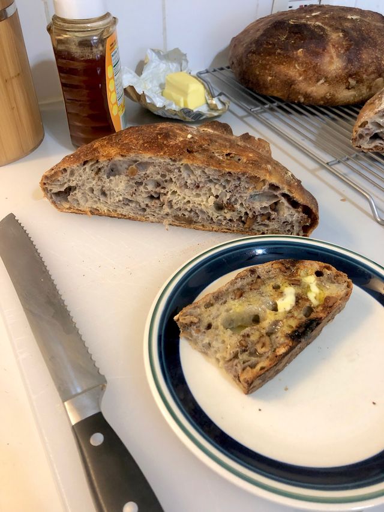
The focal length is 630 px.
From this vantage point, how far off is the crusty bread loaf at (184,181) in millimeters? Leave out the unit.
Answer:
556
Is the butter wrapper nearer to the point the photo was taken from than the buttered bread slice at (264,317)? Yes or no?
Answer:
No
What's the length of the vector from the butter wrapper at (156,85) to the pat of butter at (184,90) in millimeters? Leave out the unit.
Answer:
52
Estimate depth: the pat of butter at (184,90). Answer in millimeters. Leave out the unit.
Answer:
696
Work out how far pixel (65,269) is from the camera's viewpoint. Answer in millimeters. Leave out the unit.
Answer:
539
